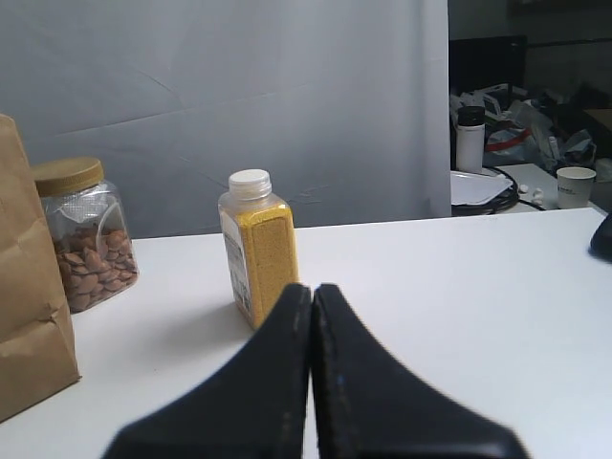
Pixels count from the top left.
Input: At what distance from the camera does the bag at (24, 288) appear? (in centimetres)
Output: 40.6
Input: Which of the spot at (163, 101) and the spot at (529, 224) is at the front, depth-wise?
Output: spot at (529, 224)
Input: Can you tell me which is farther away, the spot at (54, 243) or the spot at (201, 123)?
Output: spot at (201, 123)
